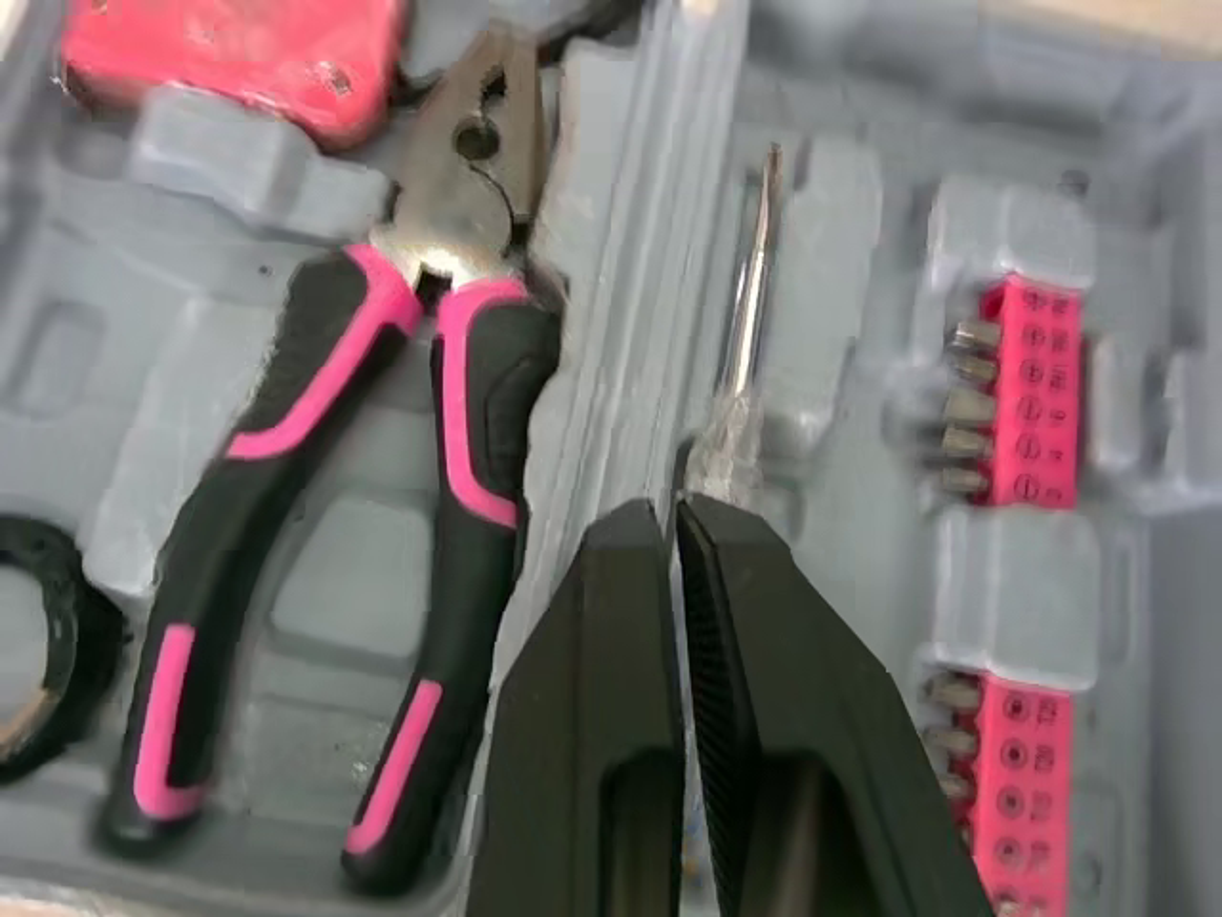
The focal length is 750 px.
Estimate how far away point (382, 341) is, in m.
0.130
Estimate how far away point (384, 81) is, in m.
0.145
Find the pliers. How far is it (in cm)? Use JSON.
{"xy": [451, 237], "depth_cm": 13.8}
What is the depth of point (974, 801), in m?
0.125
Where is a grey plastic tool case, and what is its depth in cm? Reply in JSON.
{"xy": [1058, 148], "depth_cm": 16.6}
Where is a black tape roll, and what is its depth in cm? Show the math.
Position in the image: (86, 631)
Endpoints: (63, 532), (63, 749)
Span in pixels = 749 - 532 = 217 px
Physical span: about 3.5 cm
Depth = focal length * physical span / span in pixels = 750 * 3.5 / 217 = 12.1 cm
